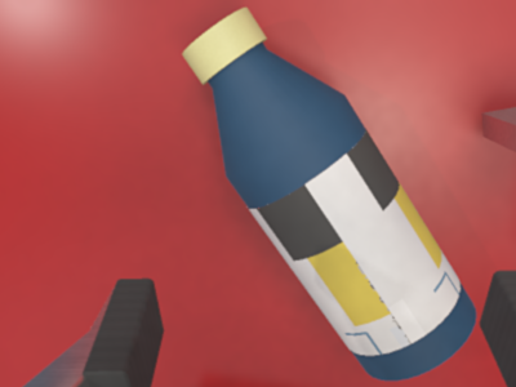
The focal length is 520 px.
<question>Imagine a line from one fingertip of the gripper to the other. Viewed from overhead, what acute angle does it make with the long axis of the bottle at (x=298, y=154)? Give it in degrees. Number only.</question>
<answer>57</answer>
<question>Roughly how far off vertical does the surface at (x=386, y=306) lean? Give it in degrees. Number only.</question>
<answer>89</answer>
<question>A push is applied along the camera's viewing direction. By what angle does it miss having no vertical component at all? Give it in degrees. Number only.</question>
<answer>74</answer>
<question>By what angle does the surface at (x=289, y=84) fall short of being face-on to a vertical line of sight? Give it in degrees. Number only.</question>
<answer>49</answer>
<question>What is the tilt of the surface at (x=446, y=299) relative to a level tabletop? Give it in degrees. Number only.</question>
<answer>46</answer>
